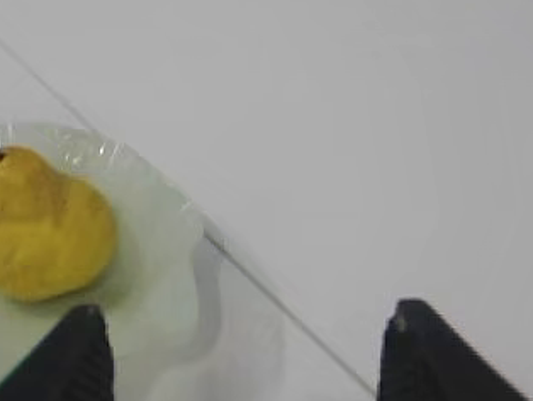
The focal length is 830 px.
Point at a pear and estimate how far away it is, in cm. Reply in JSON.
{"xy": [39, 230], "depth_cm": 41.9}
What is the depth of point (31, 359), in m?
0.10
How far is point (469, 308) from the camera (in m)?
0.46
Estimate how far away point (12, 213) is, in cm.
41.6
